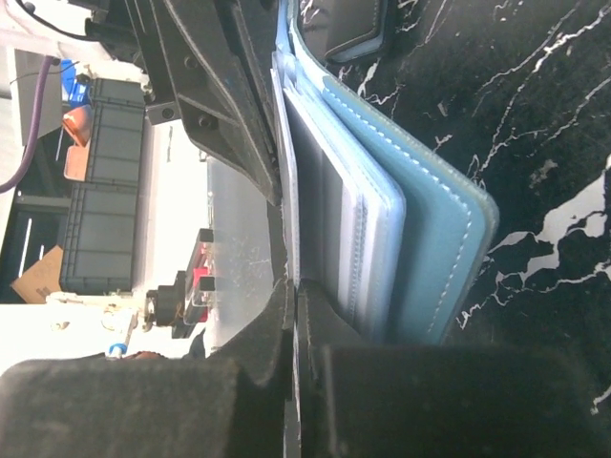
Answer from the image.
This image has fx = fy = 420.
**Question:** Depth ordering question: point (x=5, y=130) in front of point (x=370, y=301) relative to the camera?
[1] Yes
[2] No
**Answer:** 2

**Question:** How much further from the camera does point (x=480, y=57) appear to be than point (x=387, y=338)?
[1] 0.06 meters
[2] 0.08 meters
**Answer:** 2

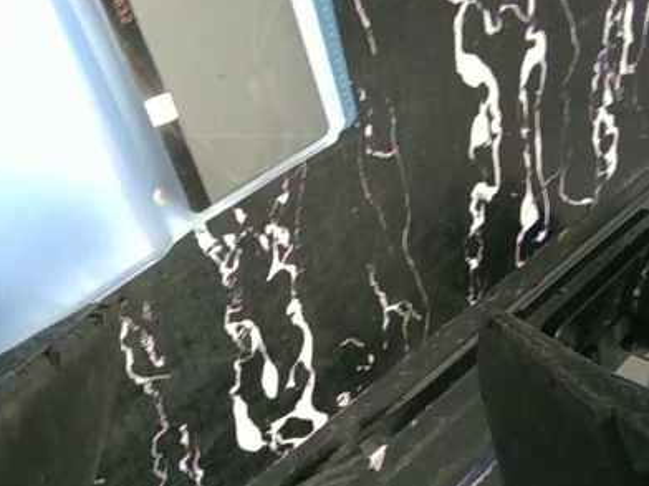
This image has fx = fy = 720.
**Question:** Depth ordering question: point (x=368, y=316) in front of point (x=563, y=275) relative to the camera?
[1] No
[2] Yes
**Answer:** 2

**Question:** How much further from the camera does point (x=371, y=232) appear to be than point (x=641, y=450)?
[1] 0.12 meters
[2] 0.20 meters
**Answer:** 2

